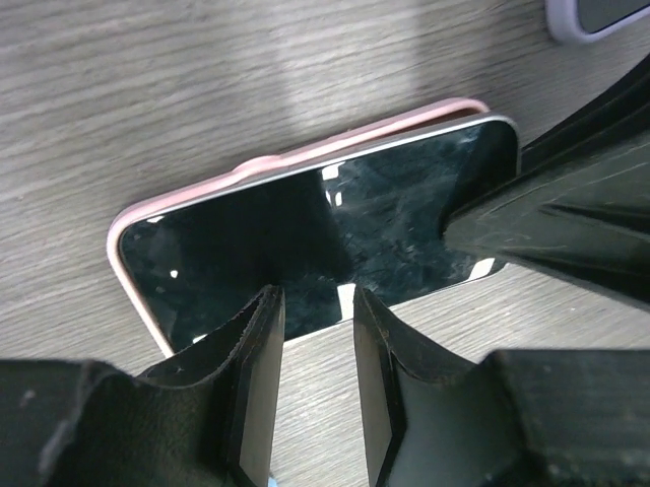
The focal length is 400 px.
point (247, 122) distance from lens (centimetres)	14
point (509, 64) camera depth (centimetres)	16
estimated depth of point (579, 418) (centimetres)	3
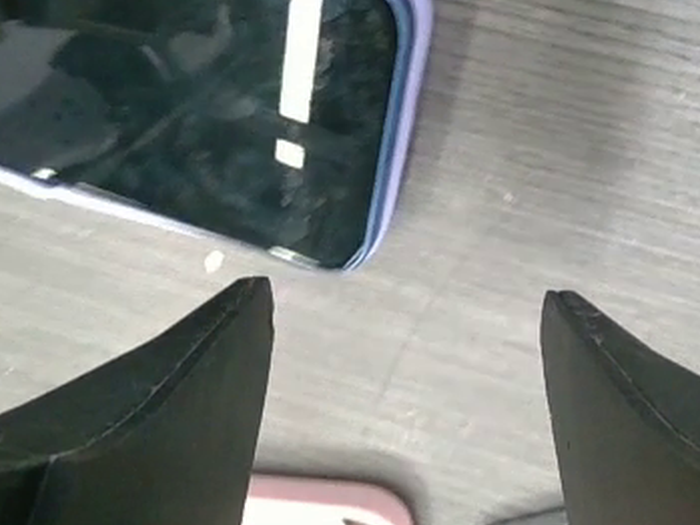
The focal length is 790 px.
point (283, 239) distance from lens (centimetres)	19
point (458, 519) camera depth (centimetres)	24
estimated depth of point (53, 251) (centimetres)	23
